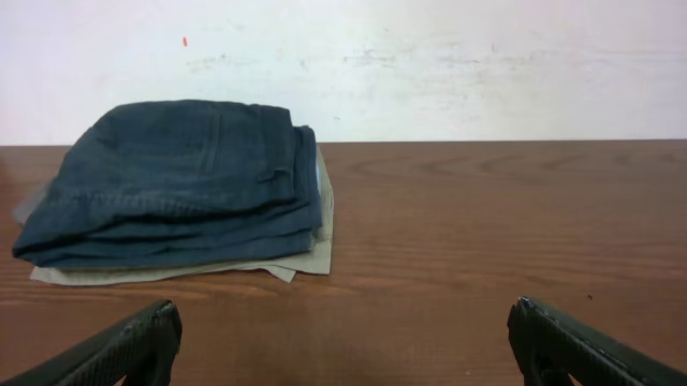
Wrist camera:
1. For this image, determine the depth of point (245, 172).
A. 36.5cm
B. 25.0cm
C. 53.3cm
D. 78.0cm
A
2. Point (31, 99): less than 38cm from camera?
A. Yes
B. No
B
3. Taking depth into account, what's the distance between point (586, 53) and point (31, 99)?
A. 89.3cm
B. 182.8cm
A
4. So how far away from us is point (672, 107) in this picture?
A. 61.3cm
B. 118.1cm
A
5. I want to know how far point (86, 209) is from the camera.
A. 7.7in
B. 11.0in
B
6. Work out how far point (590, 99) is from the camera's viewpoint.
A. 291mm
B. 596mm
B
